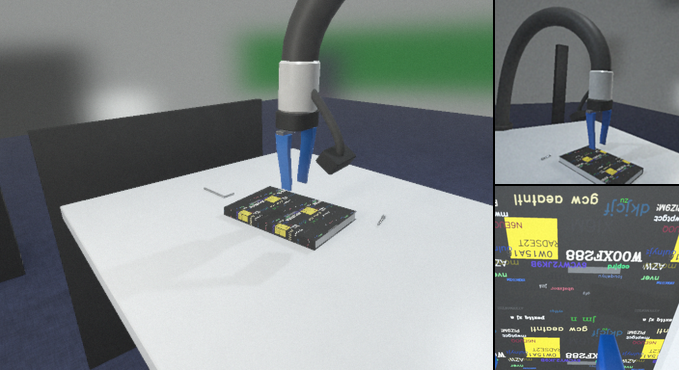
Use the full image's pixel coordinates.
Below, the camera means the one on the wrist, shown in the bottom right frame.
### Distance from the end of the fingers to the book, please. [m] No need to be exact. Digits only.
0.05

